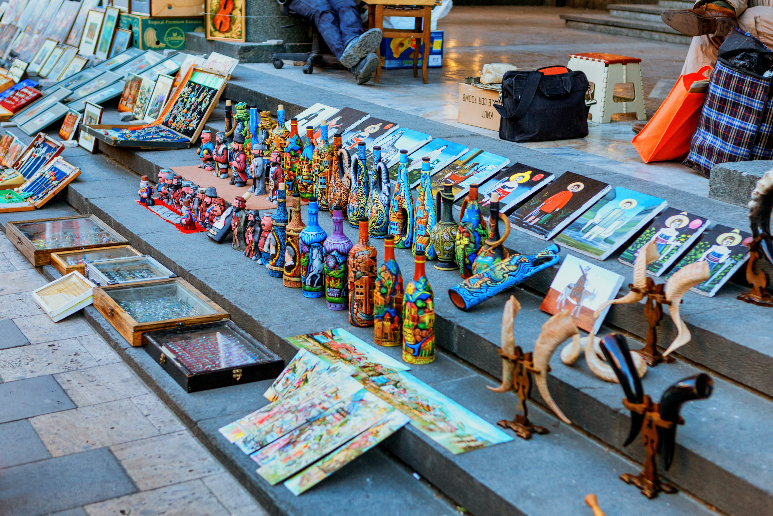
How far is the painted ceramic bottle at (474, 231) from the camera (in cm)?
333.2
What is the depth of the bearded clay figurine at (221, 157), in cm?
516.0
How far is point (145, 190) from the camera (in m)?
5.164
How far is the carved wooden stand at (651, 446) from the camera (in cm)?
214.8
